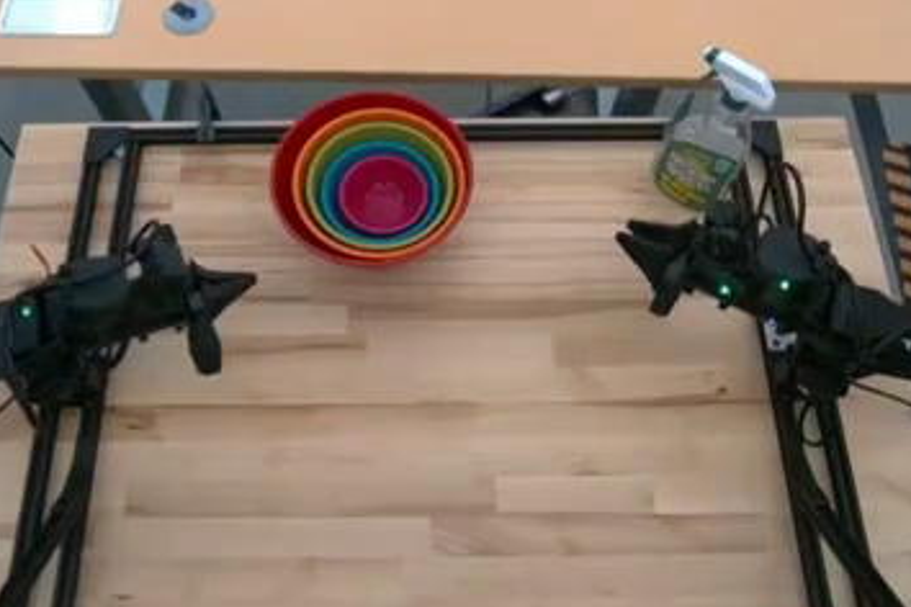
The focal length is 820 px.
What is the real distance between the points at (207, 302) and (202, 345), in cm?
6.2
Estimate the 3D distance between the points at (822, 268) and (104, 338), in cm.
74.7
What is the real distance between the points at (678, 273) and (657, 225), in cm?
11.8
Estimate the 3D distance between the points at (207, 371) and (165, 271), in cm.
12.5
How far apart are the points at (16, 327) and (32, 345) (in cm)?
2.7
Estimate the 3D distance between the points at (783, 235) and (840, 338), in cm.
13.0
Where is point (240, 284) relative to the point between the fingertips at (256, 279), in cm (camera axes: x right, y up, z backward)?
-1.4, -0.5, 2.0
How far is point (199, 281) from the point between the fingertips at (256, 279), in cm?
6.8
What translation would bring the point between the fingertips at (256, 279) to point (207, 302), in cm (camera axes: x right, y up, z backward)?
-4.3, -2.4, 5.9
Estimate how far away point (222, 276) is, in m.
0.961
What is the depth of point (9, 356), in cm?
84.3
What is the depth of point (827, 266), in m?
0.811
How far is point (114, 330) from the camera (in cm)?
88.7
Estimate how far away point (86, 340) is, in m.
0.875
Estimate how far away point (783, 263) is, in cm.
81.7
